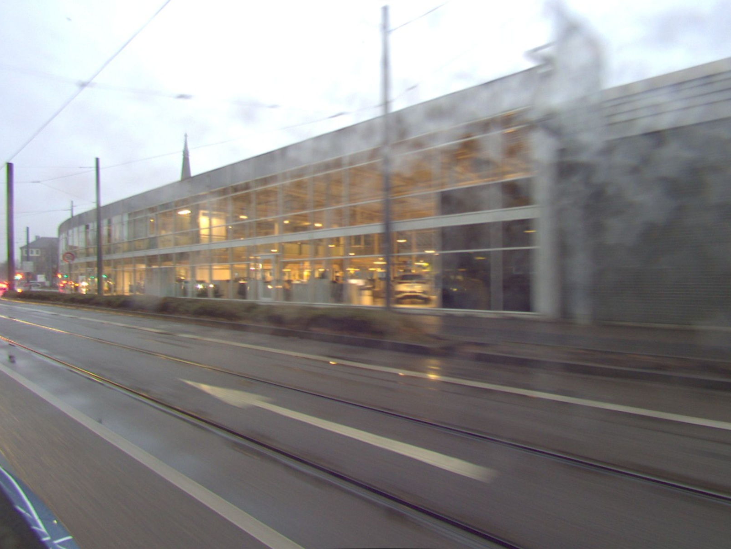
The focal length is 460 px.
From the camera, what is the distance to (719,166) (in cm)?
974

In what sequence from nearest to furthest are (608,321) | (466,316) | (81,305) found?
(608,321), (466,316), (81,305)

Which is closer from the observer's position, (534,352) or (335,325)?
(534,352)

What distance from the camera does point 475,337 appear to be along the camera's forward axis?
9.85 meters

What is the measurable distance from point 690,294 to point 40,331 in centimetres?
1783

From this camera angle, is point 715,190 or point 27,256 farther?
point 27,256

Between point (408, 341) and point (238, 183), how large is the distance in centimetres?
1666

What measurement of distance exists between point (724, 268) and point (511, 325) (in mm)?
4850

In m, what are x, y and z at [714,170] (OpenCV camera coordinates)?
(7.80, -2.26, 9.82)

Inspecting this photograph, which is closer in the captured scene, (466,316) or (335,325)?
(335,325)

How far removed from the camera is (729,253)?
31.9 ft

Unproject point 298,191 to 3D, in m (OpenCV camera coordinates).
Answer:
(-3.92, -4.75, 27.07)

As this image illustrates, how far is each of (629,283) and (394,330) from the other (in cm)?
611

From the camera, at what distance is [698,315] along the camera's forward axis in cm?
1003

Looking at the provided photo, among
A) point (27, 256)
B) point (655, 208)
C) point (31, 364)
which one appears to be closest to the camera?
point (31, 364)

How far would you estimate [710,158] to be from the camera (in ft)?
32.5

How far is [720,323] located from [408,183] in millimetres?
16795

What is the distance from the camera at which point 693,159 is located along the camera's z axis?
10.1 metres

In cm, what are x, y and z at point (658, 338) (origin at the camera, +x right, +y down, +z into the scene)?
(697, 148, 1051)

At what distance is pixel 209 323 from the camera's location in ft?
49.2

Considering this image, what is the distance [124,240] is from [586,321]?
33220mm

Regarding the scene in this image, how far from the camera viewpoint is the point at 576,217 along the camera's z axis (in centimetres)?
1140

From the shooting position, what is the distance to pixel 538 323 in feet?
40.9
